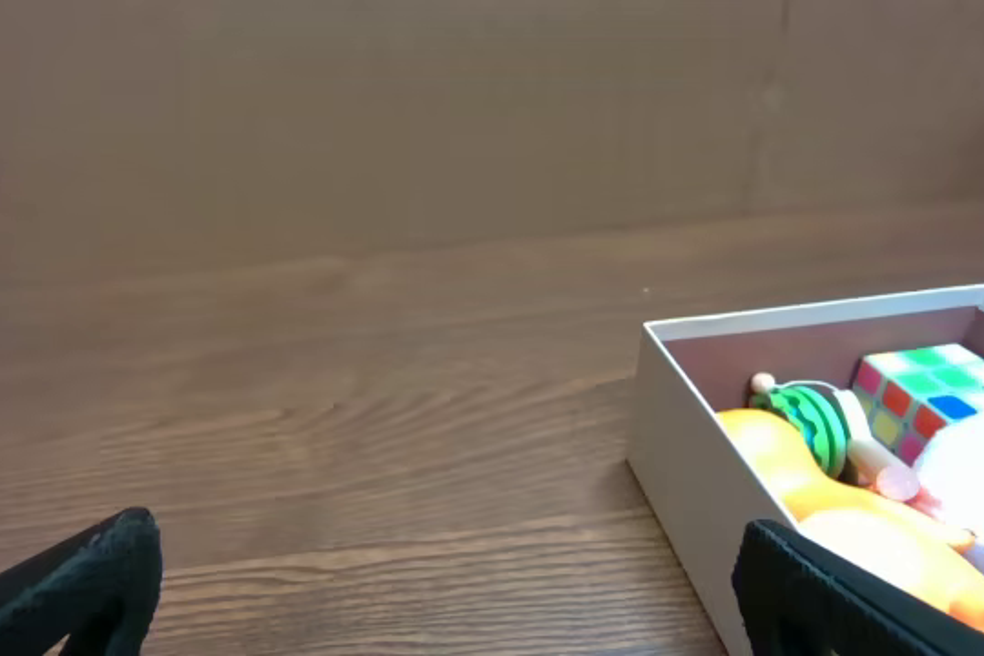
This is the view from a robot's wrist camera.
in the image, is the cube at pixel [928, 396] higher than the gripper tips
yes
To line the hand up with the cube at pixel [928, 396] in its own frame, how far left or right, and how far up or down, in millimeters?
235 right, 85 down
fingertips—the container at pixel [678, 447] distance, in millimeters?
207
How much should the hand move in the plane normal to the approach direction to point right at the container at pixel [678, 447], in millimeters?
104 right, 97 down
